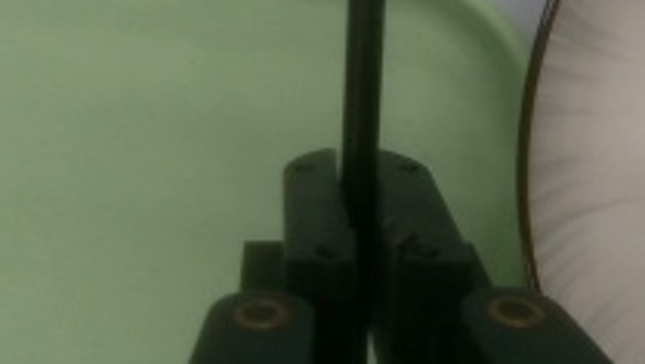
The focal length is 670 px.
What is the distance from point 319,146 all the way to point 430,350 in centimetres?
7.8

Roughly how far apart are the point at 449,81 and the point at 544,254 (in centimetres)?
4.0

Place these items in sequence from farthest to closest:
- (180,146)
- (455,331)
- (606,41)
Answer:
1. (180,146)
2. (606,41)
3. (455,331)

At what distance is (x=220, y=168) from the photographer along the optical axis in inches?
6.03

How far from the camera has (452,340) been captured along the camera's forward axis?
2.90 inches

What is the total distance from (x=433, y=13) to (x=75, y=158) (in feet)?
0.293

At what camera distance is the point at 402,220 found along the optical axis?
8.4 centimetres

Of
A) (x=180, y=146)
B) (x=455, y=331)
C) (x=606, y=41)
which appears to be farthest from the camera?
(x=180, y=146)

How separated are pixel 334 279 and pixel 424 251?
0.035 ft

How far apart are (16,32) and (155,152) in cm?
4.4

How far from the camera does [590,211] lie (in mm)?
134

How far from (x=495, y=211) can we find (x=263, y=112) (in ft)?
0.179

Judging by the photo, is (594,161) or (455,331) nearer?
(455,331)

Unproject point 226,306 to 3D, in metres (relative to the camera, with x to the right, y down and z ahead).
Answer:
(-0.010, 0.013, 0.072)

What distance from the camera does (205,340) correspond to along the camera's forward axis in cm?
6.6

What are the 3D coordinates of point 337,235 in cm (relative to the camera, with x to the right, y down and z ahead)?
(0.2, 0.6, 8.2)

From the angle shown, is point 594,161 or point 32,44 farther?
point 32,44

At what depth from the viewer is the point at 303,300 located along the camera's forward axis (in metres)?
0.072

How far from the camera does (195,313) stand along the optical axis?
0.160 metres

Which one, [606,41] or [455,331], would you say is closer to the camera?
[455,331]

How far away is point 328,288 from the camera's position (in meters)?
0.076

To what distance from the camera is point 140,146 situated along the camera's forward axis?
15.5cm

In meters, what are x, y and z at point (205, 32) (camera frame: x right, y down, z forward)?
(-0.026, -0.033, 0.148)
